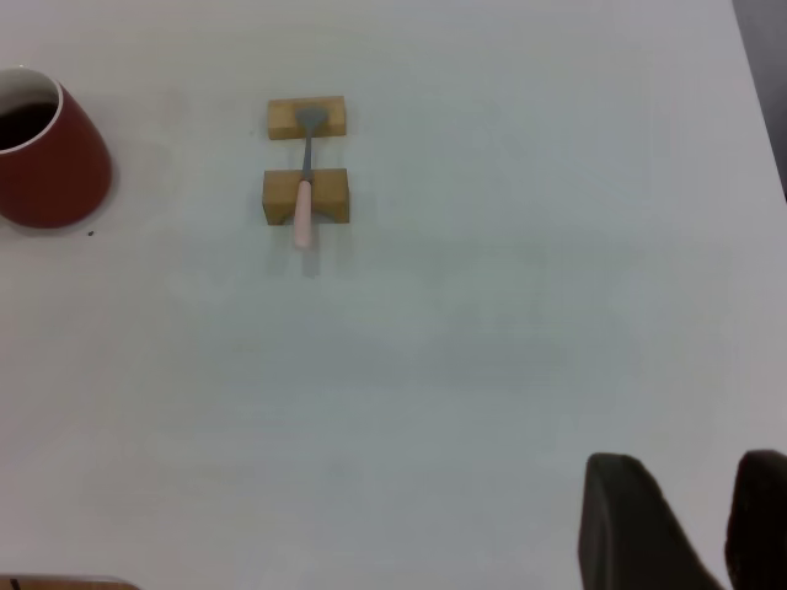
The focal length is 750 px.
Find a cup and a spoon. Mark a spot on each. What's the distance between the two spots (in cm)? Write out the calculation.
Cup: pixel (48, 159), depth ~ 50.6 cm
Spoon: pixel (304, 186), depth ~ 53.6 cm
Difference across the image ~ 16.8 cm
Depth difference = 53.6 - 50.6 = 3.0 cm
Total distance = sqrt(difference across the image**2 + depth difference**2) = sqrt(16.8**2 + 3.0**2) = 17.1 cm
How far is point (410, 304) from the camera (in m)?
0.529
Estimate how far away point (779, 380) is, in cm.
50.1
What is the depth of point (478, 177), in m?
0.581
